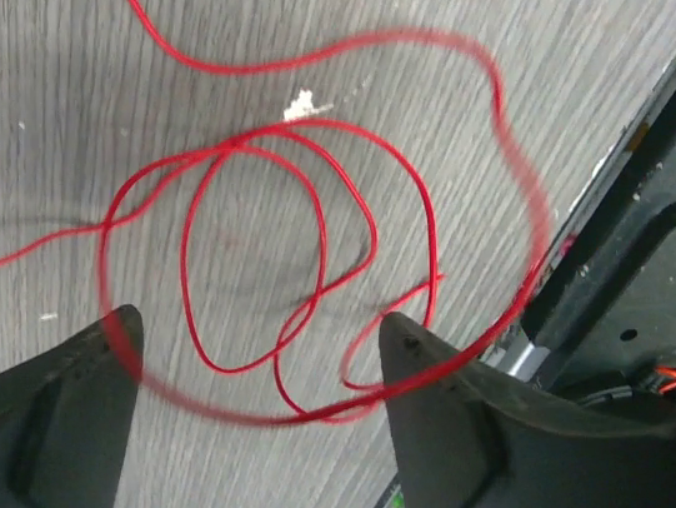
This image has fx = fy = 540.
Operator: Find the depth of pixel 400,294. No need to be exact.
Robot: 21 cm
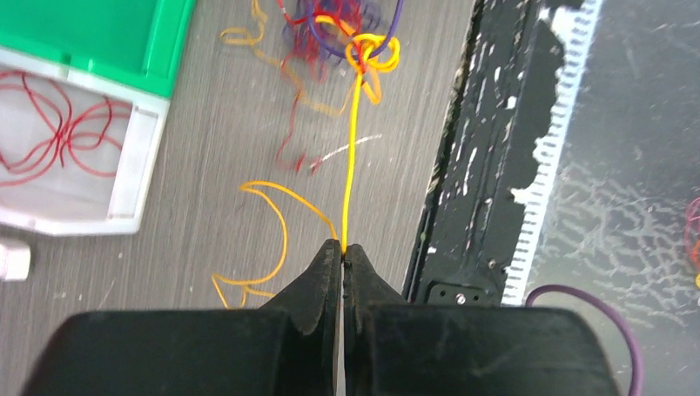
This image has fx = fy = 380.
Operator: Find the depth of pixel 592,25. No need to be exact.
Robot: 40 cm
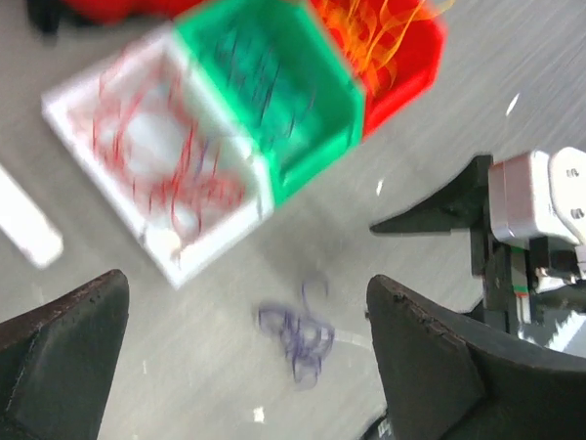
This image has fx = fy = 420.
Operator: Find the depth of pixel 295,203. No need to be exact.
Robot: 46 cm
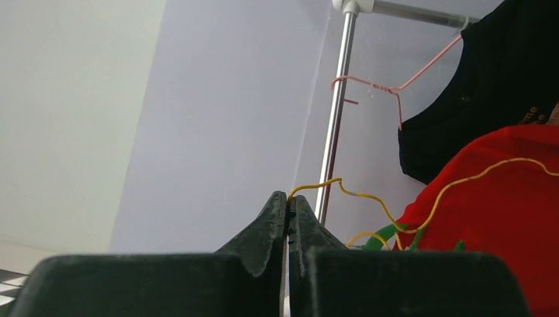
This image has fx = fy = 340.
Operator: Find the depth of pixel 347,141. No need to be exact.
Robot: 70 cm
